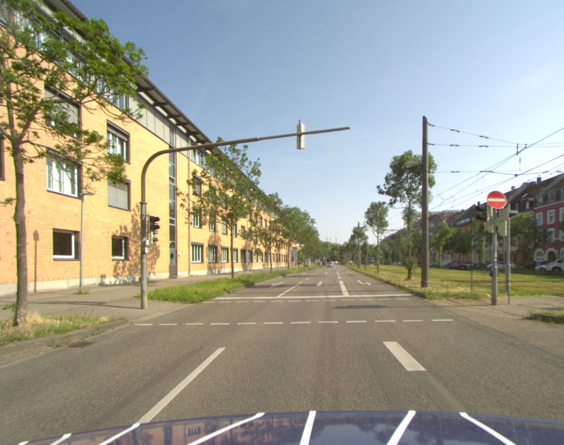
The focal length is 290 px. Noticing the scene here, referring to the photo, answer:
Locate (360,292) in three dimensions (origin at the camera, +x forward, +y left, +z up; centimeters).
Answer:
(1395, -395, -348)

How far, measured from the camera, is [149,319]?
925 cm

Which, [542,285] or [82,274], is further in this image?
[82,274]

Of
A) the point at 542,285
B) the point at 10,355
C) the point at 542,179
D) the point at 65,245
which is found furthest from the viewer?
the point at 542,179

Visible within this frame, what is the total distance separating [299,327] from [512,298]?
8458 millimetres

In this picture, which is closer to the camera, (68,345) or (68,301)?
(68,345)

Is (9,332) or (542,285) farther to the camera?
(542,285)

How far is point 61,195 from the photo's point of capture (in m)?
16.5

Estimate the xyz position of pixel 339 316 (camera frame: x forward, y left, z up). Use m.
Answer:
(8.34, -1.75, -2.80)

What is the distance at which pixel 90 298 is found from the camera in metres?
13.1

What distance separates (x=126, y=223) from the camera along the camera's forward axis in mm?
20544

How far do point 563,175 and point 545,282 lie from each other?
50.1 meters

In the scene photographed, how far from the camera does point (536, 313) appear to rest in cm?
719

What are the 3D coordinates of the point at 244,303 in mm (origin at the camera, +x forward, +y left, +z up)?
(12020, 1484, -3386)

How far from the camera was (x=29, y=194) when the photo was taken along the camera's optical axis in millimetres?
14609

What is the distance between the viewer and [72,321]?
27.7 ft

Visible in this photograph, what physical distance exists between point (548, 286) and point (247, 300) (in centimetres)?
1491

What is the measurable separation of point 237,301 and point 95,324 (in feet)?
18.5

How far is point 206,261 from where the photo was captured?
31715 mm

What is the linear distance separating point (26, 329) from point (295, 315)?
643cm

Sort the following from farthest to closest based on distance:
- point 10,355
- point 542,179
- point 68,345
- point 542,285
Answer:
point 542,179 > point 542,285 > point 68,345 > point 10,355

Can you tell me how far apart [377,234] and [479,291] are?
65.3 ft

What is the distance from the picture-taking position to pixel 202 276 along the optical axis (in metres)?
28.3
